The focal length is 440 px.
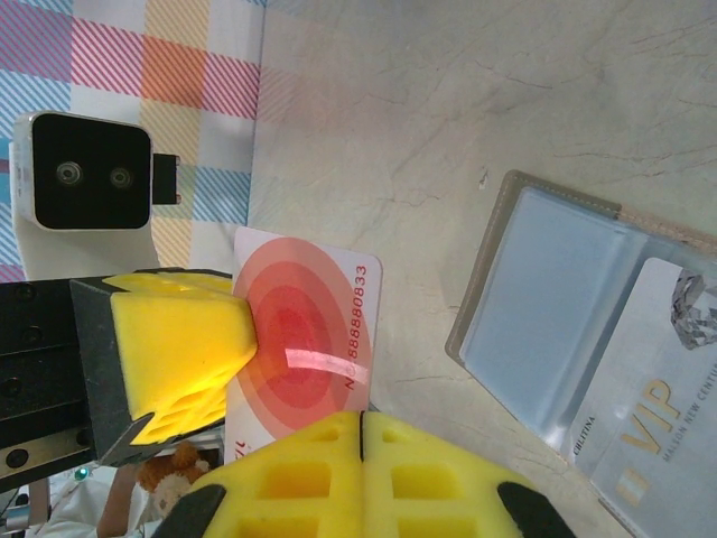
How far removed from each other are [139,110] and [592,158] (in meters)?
0.659

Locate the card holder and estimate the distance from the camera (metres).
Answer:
[538, 291], 0.188 metres

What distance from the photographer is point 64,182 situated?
0.521 feet

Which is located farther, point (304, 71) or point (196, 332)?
point (304, 71)

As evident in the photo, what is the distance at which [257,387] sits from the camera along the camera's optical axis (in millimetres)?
120

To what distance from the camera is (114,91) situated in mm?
633

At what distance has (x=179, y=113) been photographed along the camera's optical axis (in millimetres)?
677

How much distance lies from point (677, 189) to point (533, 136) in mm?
71

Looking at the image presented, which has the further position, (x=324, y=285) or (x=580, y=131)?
(x=580, y=131)

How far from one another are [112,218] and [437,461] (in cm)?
15.8

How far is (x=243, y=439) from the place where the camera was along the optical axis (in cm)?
12.5

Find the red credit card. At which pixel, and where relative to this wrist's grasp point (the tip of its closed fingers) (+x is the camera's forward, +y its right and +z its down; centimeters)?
[303,325], offset (1.3, -1.4, -2.2)

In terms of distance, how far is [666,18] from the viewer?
0.156 meters

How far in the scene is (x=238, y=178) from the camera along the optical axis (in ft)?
2.413

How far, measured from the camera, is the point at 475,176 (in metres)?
0.240

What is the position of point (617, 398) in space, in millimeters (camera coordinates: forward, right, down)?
(156, 94, 46)

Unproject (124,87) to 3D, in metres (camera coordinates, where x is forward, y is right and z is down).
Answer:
(0.638, -0.334, -0.267)

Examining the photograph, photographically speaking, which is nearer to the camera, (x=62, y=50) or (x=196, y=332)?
(x=196, y=332)

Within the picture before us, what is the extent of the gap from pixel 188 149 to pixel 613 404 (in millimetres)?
685
